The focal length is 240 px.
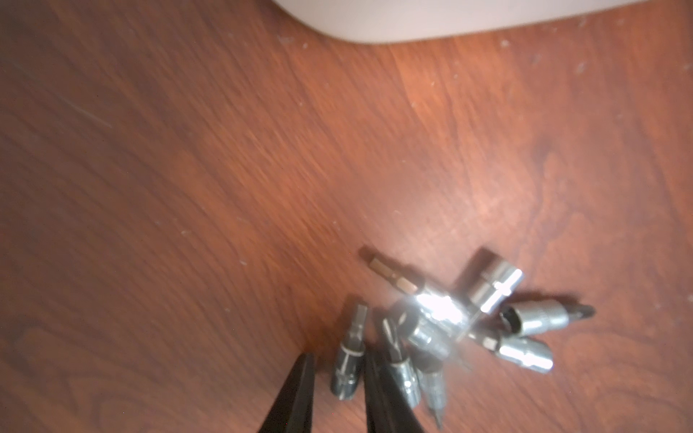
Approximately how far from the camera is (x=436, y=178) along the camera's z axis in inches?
3.29

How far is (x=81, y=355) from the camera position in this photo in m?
0.095

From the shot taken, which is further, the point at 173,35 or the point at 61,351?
the point at 61,351

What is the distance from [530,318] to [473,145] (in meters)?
0.062

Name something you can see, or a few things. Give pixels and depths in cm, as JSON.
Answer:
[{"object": "storage box", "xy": [450, 18], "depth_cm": 6.9}]

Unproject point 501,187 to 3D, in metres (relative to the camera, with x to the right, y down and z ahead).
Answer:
(0.056, -0.011, 0.085)

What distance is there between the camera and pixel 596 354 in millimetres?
102

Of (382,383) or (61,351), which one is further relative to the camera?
(61,351)

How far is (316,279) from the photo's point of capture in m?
0.090

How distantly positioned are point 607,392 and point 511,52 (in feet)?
0.458

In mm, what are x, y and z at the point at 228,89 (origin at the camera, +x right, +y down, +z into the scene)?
(-36, -38, 76)

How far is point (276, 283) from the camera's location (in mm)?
90

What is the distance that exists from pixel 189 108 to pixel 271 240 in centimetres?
4.7

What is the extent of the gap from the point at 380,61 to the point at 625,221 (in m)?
0.104

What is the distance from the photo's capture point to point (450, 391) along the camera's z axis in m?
0.104

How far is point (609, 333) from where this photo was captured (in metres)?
0.100

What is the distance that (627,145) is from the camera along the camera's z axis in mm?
83
